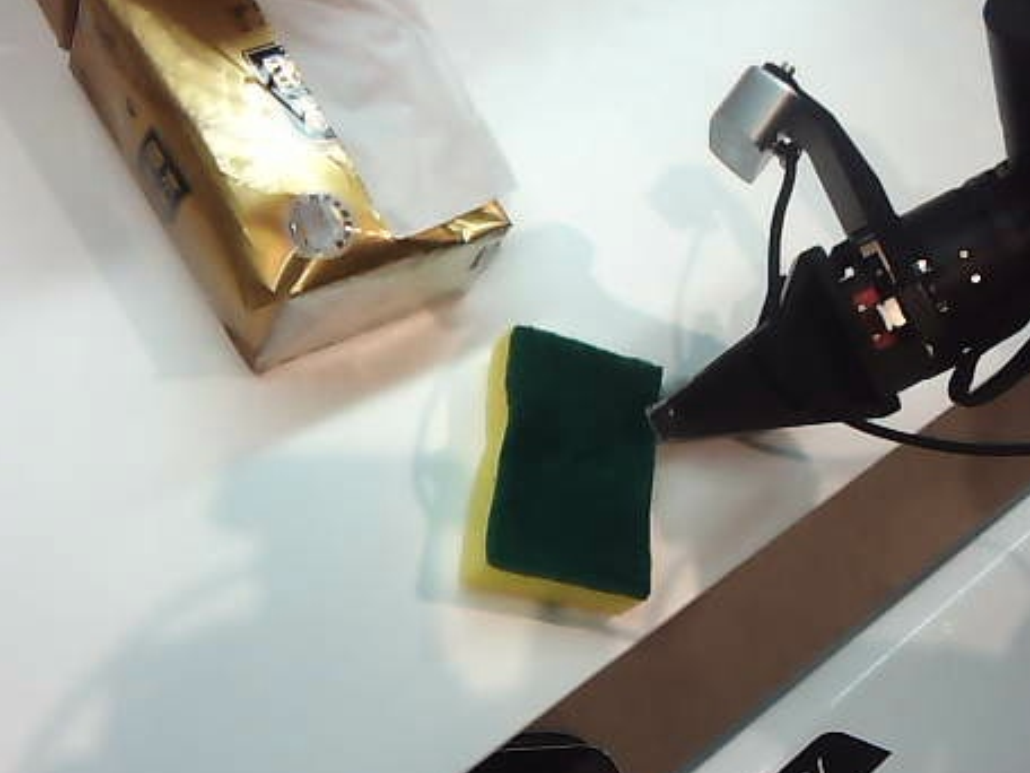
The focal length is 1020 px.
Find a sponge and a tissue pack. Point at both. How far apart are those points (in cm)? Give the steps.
Sponge: pixel (570, 468), depth ≈ 40.4 cm
Tissue pack: pixel (283, 177), depth ≈ 34.9 cm
Gap in the image plane ≈ 13.8 cm
Depth gap = 40.4 - 34.9 = 5.5 cm
Straight-line distance = √(gap in the image plane² + depth gap²) = √(13.8² + 5.5²) = 14.9 cm
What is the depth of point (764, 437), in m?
0.489
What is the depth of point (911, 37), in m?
0.649
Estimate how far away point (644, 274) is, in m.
0.487
